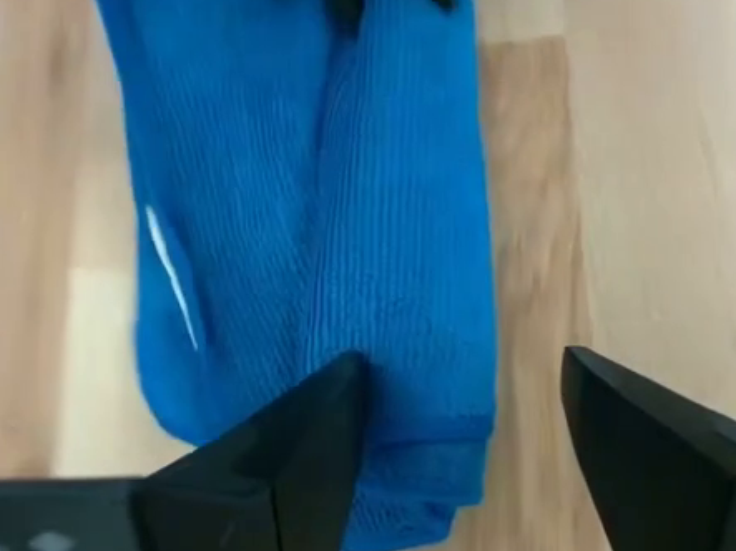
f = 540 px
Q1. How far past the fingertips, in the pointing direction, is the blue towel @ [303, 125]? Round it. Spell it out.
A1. four centimetres

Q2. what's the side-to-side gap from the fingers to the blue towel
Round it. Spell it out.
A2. four centimetres to the left

